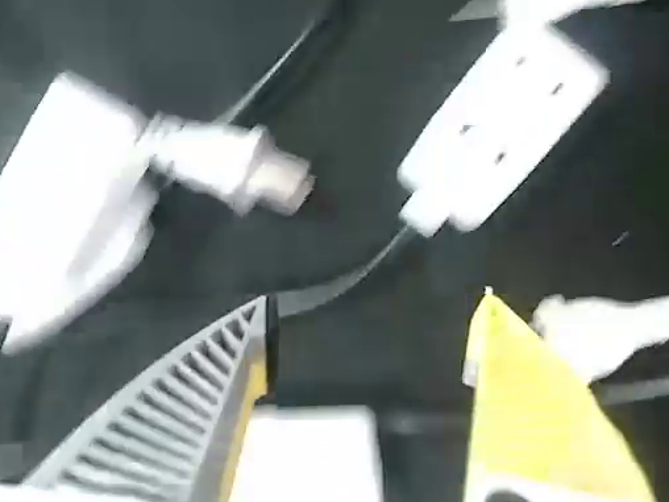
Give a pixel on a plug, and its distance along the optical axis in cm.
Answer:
[219, 166], 17.5 cm

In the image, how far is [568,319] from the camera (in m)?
0.17

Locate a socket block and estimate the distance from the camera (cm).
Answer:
(61, 211), 17.4 cm

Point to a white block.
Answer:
(298, 474)

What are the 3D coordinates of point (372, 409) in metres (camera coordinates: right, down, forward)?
(0.011, 0.048, 0.185)

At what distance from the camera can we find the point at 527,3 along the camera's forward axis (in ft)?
0.55

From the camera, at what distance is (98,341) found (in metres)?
0.19

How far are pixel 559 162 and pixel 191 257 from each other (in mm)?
116

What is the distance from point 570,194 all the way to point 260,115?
0.322 ft

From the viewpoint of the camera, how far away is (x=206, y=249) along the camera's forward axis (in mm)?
188

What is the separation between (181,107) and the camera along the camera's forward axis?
0.19 meters

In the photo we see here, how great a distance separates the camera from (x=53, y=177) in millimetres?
173

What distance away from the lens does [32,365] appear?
0.20 meters

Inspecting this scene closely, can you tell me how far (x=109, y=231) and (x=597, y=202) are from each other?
14.6 centimetres

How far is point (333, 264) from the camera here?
0.598 ft

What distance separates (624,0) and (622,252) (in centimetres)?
7.2

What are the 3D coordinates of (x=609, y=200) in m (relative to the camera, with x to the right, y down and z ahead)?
(0.081, -0.015, 0.177)
